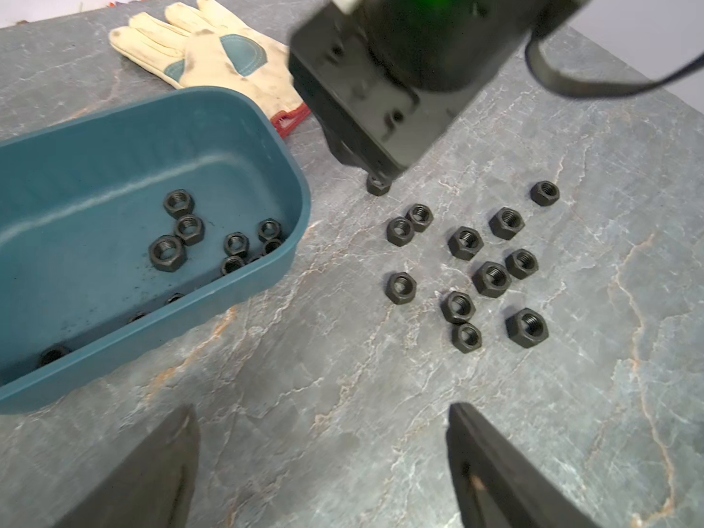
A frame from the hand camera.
Operator: With the camera's leftward direction counted as positive, is the sideways correction the gripper needs to line up with the glove positive or negative?
Robot: positive
Operator: Pushing it away from the image centre, which direction does the glove go: left or right?
Robot: left
Operator: Moving the teal storage box @ (6, 267) the greatest distance sideways to touch a side border, which border, right or left, would it touch?
Robot: right
